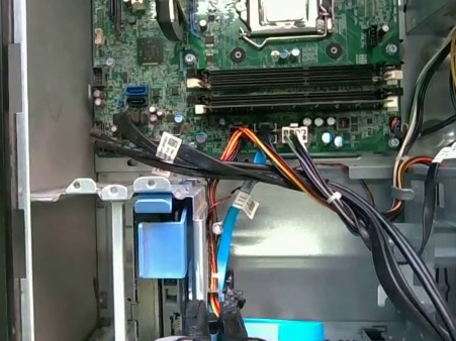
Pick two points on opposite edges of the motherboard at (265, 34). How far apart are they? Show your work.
Actual span ~ 24.2 cm
Edge pixels: (94, 34), (398, 34)
Span in pixels = 398 - 94 = 304 px
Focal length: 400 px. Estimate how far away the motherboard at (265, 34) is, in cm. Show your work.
Distance = focal length * actual span / span in pixels = 400 * 24.2 / 304 = 31.8 cm
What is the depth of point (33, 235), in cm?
23.1
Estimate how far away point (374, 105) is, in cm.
30.2
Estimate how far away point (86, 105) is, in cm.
31.8
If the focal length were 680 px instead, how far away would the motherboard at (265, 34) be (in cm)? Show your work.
Distance = focal length * actual span / span in pixels = 680 * 24.2 / 304 = 54.1 cm
